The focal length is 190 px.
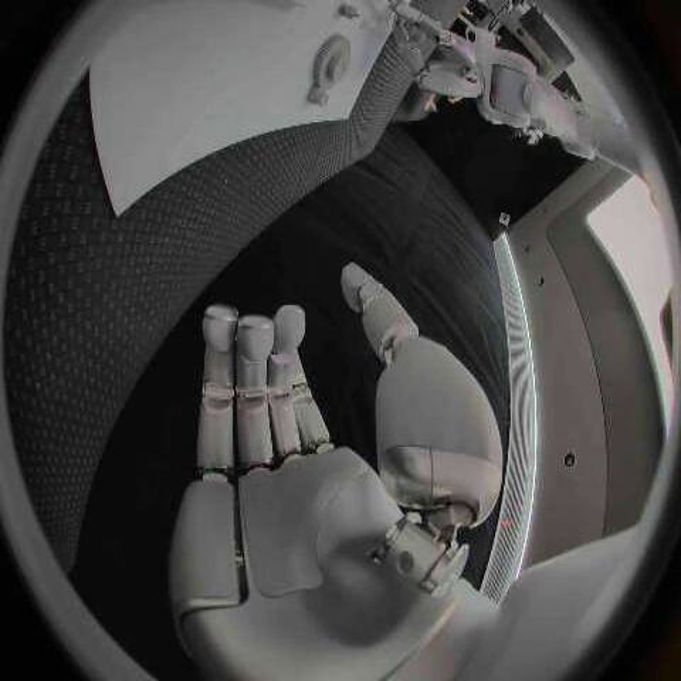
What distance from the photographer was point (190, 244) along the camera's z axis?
0.537 feet

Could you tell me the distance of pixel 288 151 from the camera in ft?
0.705

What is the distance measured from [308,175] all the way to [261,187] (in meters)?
0.133

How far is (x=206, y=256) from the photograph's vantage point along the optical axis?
20.1 centimetres

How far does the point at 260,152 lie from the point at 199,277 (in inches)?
5.90

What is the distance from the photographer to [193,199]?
5.22 inches

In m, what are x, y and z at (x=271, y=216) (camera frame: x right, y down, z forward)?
(-0.115, -0.171, 0.297)

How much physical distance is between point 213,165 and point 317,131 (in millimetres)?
189

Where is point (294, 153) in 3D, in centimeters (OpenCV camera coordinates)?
(-6.4, -22.0, 23.0)

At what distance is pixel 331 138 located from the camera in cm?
28.2

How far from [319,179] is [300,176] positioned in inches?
3.80

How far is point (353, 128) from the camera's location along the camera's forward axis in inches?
12.69

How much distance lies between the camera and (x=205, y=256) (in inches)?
7.83

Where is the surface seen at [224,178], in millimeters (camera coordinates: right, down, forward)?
(-118, -135, 152)

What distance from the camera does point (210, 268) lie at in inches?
8.91

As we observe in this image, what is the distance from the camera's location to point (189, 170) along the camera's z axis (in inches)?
4.26

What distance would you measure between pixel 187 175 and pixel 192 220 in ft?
0.147

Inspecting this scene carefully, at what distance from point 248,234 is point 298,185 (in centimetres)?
12.5
